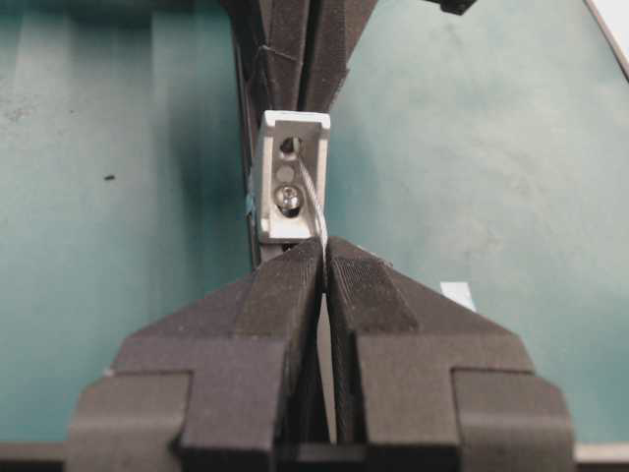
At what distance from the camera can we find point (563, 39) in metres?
0.335

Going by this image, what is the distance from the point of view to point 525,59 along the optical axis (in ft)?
1.045

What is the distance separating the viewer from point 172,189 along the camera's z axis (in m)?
0.231

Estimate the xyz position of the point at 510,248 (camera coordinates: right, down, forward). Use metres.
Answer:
(0.082, 0.006, 0.248)

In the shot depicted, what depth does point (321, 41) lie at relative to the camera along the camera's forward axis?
0.179m

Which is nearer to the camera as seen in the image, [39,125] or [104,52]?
[39,125]

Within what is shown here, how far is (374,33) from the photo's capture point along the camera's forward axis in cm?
30.5

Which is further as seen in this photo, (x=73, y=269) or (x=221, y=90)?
(x=221, y=90)

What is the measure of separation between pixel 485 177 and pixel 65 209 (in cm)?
16.8

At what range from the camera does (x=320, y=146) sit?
18.0 cm

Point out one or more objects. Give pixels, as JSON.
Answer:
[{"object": "thin pale wire", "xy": [314, 203]}]

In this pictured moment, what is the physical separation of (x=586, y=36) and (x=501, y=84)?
0.251ft

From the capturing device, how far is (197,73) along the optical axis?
0.266 metres

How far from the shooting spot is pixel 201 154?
0.243m

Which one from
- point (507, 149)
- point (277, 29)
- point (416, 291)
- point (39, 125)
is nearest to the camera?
point (416, 291)

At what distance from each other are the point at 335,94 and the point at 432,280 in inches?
3.28

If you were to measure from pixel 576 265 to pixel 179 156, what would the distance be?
6.39 inches

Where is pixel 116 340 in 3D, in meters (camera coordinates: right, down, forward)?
(-0.042, 0.024, 0.141)
